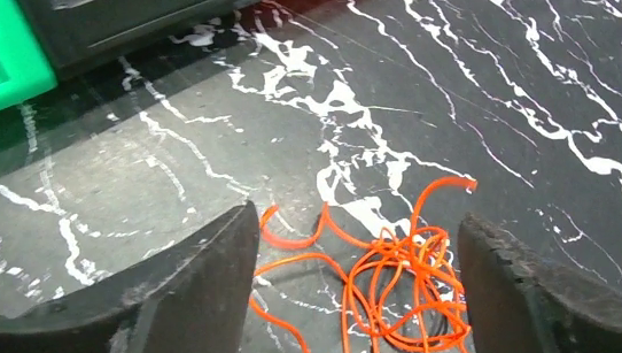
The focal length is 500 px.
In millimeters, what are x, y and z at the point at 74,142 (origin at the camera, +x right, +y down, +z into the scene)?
(-106, -16, 235)

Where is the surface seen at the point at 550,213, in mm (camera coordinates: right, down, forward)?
(139, 21, 276)

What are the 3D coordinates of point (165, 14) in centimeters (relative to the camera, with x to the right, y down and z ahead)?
(-6.6, -7.5, 23.3)

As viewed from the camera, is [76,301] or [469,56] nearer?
[76,301]

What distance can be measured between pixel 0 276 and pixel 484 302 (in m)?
0.19

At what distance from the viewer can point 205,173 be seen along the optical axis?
0.793ft

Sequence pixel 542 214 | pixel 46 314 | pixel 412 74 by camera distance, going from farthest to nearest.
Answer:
pixel 412 74
pixel 542 214
pixel 46 314

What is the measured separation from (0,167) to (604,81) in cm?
36.4

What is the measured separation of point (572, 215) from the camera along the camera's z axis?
27.9cm

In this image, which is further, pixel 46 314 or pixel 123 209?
pixel 123 209

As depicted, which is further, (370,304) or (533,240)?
(533,240)

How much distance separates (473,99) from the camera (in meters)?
0.30

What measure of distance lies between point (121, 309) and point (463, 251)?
9.3 cm

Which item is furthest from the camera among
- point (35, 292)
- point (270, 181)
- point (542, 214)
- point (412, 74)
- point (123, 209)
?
point (412, 74)

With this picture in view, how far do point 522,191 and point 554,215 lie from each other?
2.4 cm

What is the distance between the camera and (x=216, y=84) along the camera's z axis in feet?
0.86

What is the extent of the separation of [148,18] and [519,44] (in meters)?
0.24

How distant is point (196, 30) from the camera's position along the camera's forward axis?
27.3 cm

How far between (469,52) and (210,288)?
0.26m

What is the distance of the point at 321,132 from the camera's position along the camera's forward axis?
26.4 centimetres

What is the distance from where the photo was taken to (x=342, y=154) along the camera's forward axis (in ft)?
0.86

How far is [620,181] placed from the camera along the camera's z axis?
29.8cm

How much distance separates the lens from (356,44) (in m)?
0.29
